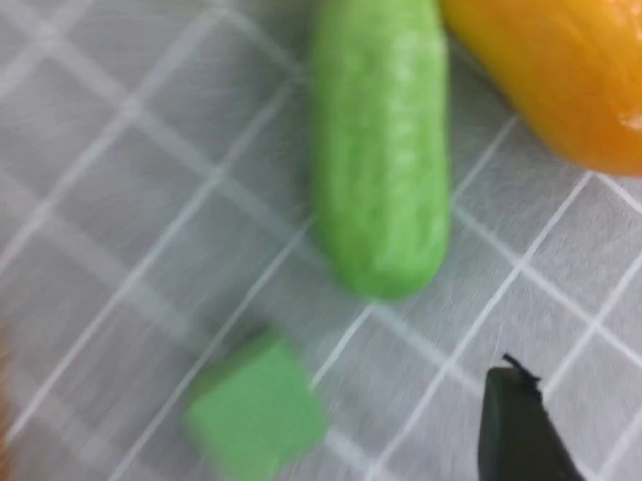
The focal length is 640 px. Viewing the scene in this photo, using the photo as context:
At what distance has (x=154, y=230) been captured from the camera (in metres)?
0.242

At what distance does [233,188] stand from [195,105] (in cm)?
3.4

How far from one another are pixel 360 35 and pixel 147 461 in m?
0.165

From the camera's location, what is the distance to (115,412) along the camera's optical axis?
0.232 m

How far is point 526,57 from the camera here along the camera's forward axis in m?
0.216

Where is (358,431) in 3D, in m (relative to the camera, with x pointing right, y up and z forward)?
(0.014, -0.072, 0.243)

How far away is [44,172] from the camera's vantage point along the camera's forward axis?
0.240 m

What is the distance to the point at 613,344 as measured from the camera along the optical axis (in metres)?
0.256

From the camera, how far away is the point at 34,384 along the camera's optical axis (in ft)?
0.760

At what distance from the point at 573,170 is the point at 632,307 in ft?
0.199

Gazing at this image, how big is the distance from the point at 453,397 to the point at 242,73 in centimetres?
15.0

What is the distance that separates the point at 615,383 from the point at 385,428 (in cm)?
9.6

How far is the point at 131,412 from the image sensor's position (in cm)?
23.2

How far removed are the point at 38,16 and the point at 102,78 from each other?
32mm

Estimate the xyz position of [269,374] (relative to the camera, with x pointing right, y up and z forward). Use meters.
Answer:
(-0.016, -0.041, 0.199)

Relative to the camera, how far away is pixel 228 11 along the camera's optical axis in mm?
252

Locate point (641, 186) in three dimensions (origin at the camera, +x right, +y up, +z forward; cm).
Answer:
(13.2, 2.2, 26.2)

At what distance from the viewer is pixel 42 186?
0.240 meters
